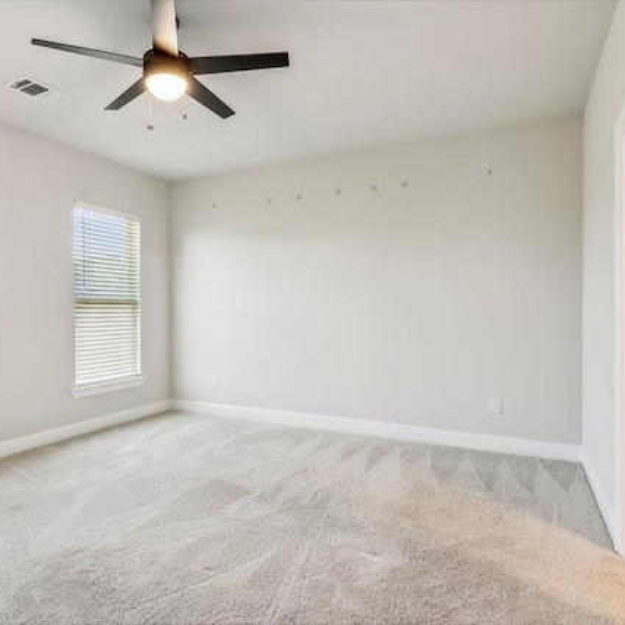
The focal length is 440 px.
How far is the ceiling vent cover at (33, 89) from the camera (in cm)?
302.5
